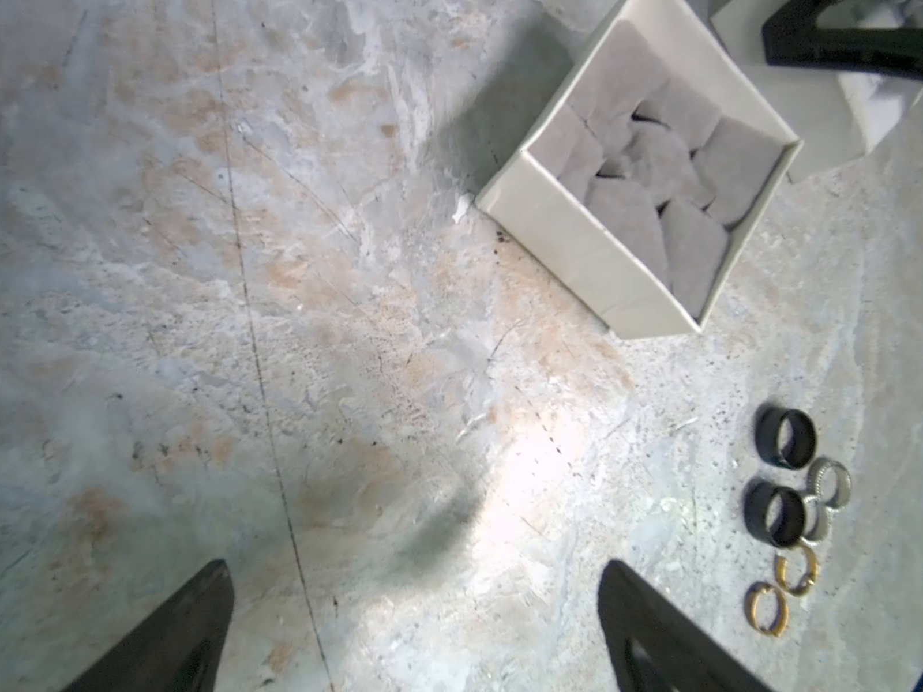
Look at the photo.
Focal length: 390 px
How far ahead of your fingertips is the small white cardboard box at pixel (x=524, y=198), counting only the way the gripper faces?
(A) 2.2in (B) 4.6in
(A) 2.2in
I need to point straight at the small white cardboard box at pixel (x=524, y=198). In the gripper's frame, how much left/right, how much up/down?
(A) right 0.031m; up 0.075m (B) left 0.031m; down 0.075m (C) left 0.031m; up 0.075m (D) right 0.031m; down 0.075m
(A) right 0.031m; up 0.075m
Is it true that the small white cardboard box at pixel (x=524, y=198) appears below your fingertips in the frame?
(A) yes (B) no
(B) no
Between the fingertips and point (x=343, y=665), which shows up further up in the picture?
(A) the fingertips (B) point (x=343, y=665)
(A) the fingertips
